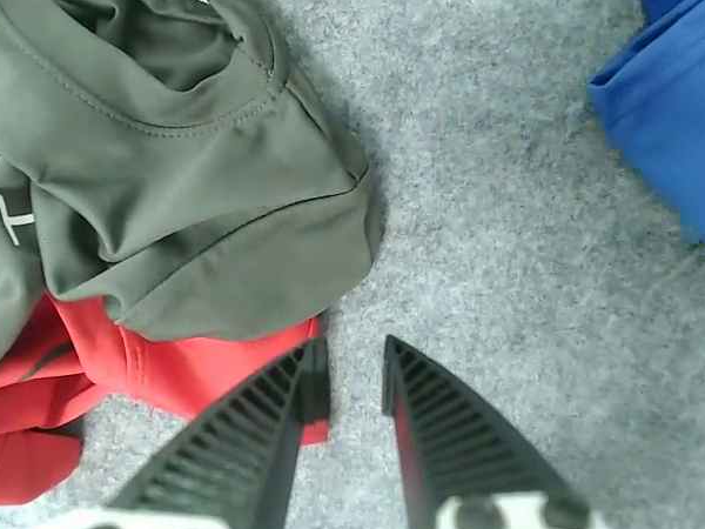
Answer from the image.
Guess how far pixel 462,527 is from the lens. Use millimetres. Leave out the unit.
72

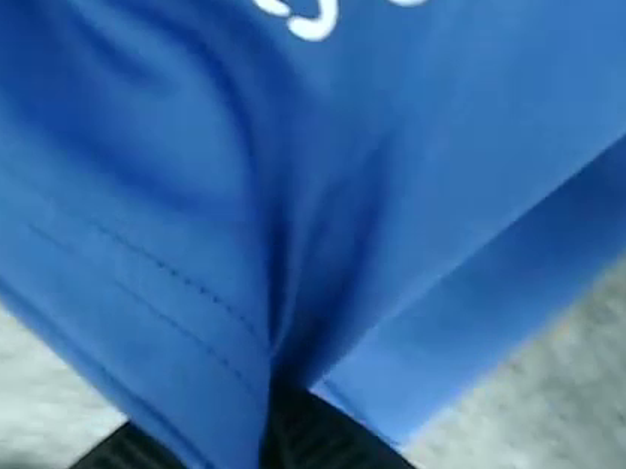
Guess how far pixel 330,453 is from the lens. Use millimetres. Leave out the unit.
103

